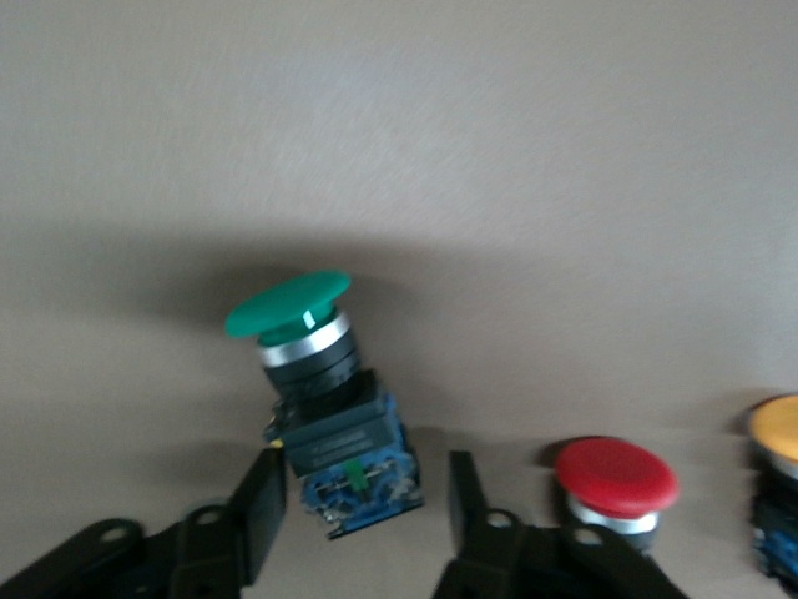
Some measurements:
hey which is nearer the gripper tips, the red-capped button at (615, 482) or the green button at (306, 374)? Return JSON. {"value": "green button"}
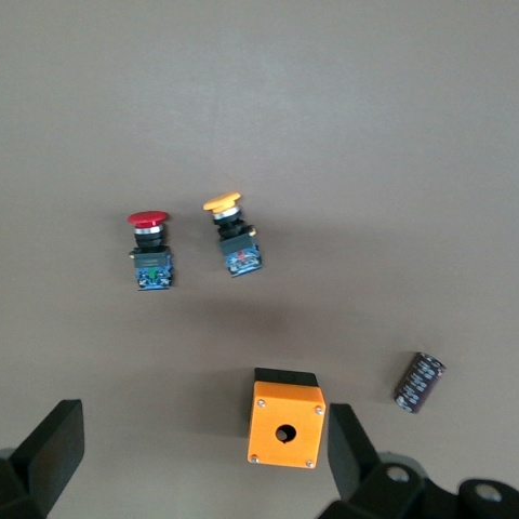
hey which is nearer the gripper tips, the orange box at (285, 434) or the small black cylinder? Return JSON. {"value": "orange box"}
